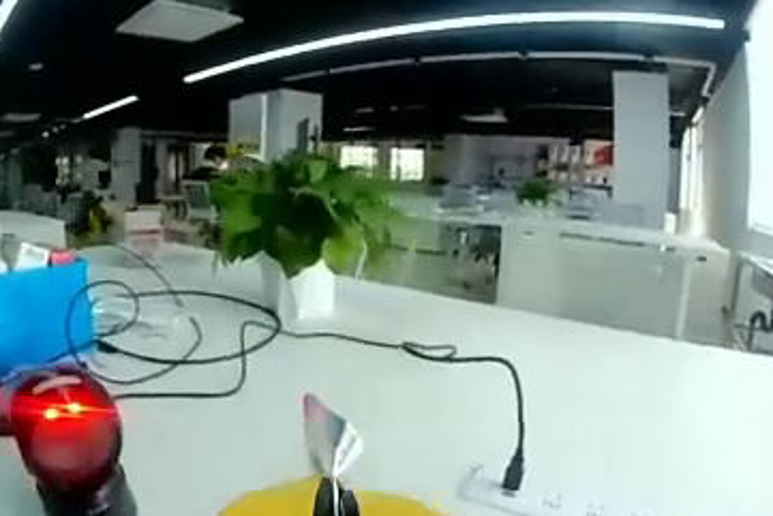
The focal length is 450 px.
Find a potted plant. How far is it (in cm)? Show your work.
Pixel: (298, 213)
Opposite edges: (248, 169), (351, 268)
Span in the image = √((351 - 248)² + (268 - 169)²) = 143 px
Actual span ≈ 24.7 cm
Distance from the camera = focal length × actual span / span in the image = 450 × 24.7 / 143 = 77.7 cm
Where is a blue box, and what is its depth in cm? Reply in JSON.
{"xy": [9, 315], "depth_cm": 48.5}
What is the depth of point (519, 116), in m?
4.95
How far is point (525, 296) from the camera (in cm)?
97.5
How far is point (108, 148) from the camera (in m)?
5.05
